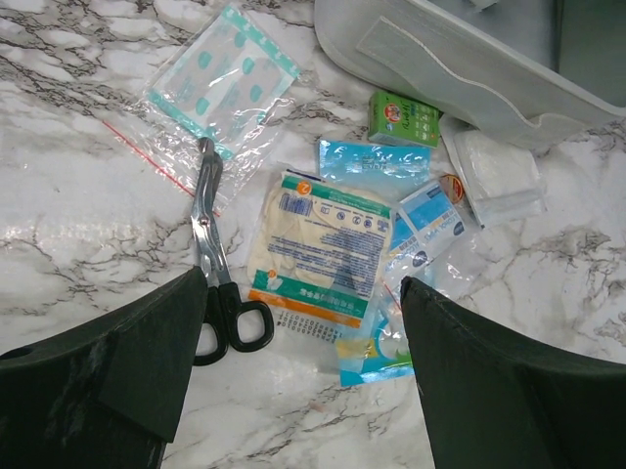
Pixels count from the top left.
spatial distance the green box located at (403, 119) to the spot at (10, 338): 0.292 m
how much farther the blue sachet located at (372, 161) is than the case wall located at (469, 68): 0.043 m
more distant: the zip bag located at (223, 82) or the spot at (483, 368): The zip bag located at (223, 82)
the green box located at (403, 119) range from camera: 0.296 m
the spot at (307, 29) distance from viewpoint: 0.292 m
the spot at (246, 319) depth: 0.256 m
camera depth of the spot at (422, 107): 0.303 m
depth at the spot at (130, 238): 0.235 m
